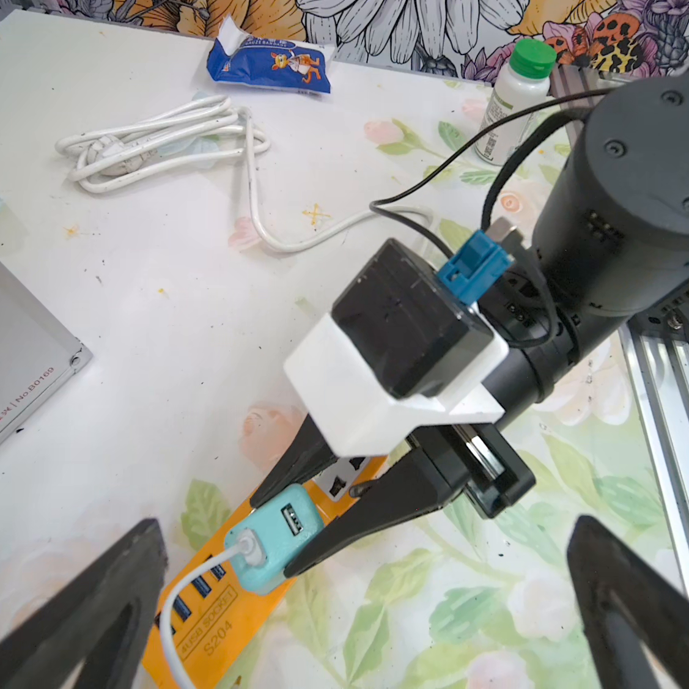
I want a half-size crop that includes the orange power strip at column 210, row 628. Which half do I discard, right or left?
Answer:
Right
Suppose a radar at the camera lens pinged once. Would the echo off the green-capped white bottle at column 518, row 101 arrive after the echo off the orange power strip at column 210, row 628?
Answer:
Yes
If you ran a tape measure from the lens to each object, which of the orange power strip at column 210, row 628 or the green-capped white bottle at column 518, row 101 would give the smaller reading?
Answer:
The orange power strip
Which word wrongly describes where the orange power strip at column 210, row 628 is relative to the green-capped white bottle at column 518, row 101, left or right?
Answer:
Right
With y growing downward, would a filter keeping objects whose y is greater than the y of the green-capped white bottle at column 518, row 101 keep the teal USB adapter at column 272, row 540?
Answer:
Yes
Where would you grab the green-capped white bottle at column 518, row 101, its right or left side, to pull it in toward the middle of the image?
Answer:
Left
